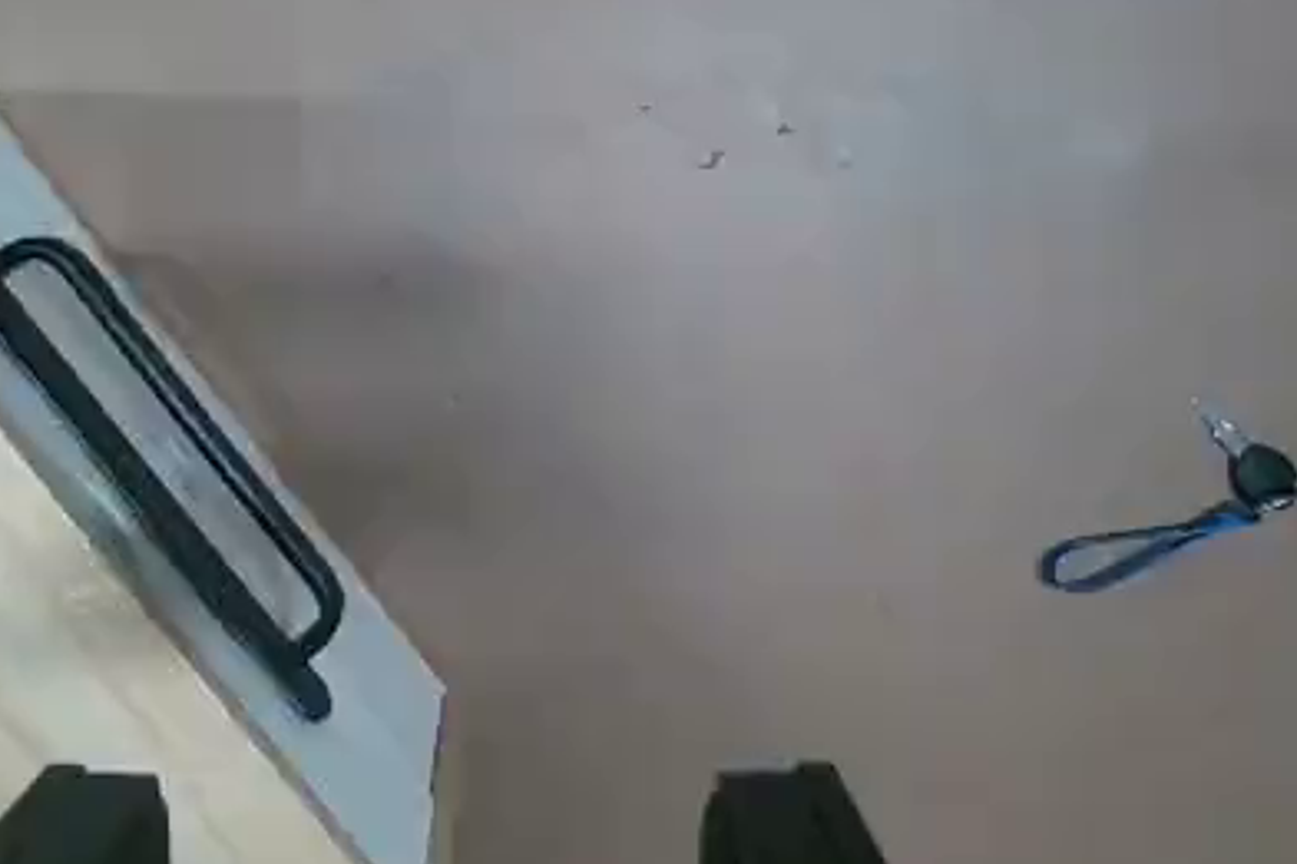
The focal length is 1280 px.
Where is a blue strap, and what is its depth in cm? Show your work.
Position in the image: (1229, 514)
Opposite edges: (1040, 575), (1253, 524)
Apparent span = √((1253 - 1040)² + (575 - 524)²) = 219 px
Actual span ≈ 10.1 cm
Distance from the camera = focal length × actual span / apparent span = 1280 × 10.1 / 219 = 59.0 cm
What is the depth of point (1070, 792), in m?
0.61
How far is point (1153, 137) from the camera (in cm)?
56.2
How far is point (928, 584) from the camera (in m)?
0.59
